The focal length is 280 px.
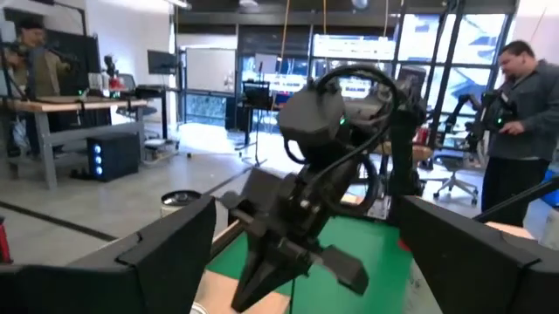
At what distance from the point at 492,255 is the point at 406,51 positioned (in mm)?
4055

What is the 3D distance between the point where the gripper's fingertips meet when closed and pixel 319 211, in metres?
0.183

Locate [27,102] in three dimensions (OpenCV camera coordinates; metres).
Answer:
(-1.817, -0.413, 1.998)

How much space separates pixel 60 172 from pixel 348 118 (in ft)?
11.262

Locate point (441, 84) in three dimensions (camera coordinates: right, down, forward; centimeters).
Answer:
(191.9, -91.5, 337.3)

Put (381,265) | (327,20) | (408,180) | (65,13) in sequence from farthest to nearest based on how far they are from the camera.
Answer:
1. (327,20)
2. (65,13)
3. (408,180)
4. (381,265)

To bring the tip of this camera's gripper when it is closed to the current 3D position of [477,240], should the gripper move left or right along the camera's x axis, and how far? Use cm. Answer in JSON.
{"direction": "right", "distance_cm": 3.9}

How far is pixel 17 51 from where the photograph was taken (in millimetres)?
2389

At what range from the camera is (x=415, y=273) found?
1.151ft

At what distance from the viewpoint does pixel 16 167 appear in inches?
99.91

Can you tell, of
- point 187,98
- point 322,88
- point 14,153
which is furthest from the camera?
point 187,98

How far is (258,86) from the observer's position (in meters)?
3.400

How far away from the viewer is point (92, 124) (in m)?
2.633

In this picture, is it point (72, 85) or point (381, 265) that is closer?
point (381, 265)

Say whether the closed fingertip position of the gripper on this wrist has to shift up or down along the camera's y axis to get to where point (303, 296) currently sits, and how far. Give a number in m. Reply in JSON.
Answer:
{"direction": "down", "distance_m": 0.225}

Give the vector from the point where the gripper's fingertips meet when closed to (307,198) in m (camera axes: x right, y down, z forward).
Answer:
(0.014, 0.017, 0.157)

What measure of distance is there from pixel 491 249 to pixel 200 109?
4417 mm

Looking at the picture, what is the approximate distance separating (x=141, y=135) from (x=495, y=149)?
3183 mm

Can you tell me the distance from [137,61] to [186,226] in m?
4.137

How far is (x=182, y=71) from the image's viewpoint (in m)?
4.153

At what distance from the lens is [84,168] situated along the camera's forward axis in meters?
2.792

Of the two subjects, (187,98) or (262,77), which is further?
(187,98)

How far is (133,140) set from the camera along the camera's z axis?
287.8cm

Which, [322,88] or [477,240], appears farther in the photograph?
[322,88]

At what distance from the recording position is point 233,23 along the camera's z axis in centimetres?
394.0

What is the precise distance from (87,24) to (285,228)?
3805mm

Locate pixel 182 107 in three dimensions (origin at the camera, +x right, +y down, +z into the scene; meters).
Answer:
(-1.503, -0.799, 4.292)
